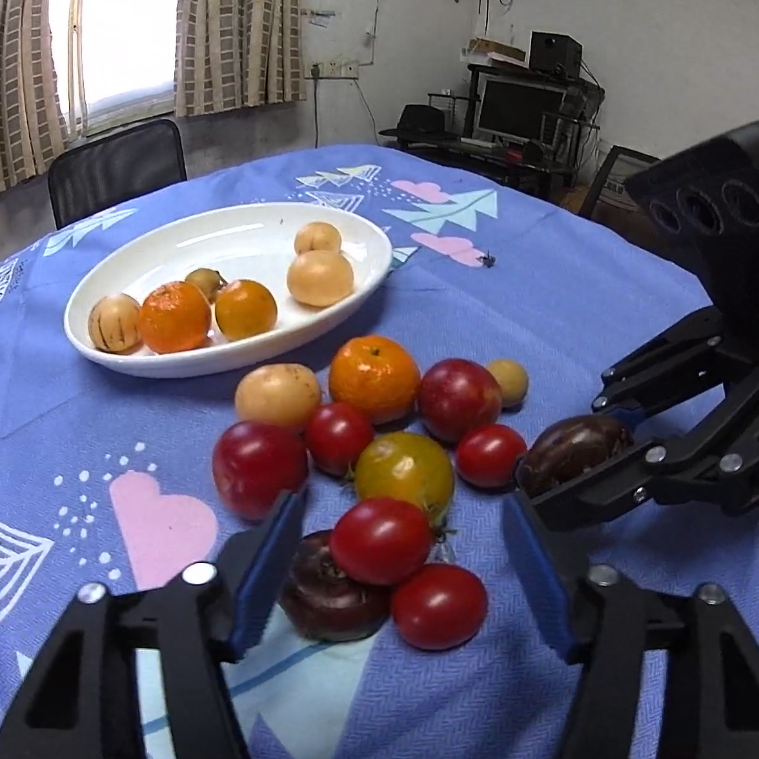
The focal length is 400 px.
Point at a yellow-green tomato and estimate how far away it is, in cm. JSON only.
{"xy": [404, 469], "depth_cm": 13.9}
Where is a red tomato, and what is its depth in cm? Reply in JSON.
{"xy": [382, 540], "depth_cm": 11.0}
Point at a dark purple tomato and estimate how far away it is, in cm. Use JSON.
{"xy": [579, 450], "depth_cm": 12.4}
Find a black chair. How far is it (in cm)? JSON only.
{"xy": [117, 166], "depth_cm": 77.0}
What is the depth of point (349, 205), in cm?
43.7
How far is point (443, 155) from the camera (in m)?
1.358
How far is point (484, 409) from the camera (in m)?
0.173
